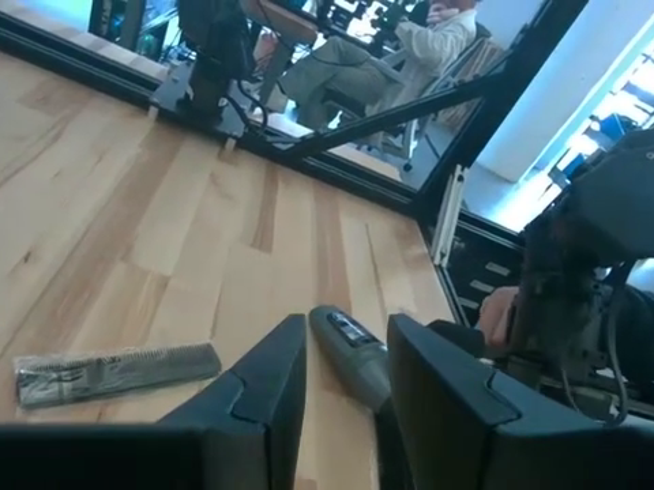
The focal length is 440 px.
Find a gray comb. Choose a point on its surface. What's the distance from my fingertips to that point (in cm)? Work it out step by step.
Where the fingertips would meet: at (354, 326), depth ~ 11.0 cm
Gray comb: at (60, 380), depth ~ 26.9 cm
Ahead = object depth - fingertip depth = 26.9 - 11.0 = 15.9 cm
Right of the fingertips ~ -16.5 cm
Down from the fingertips ~ 6.1 cm
Distance = sqrt(ahead**2 + right**2 + down**2) = sqrt(15.9**2 + (-16.5)**2 + 6.1**2) = 23.7 cm
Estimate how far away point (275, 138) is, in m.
0.648
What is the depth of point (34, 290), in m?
0.309
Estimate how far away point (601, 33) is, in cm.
337.0
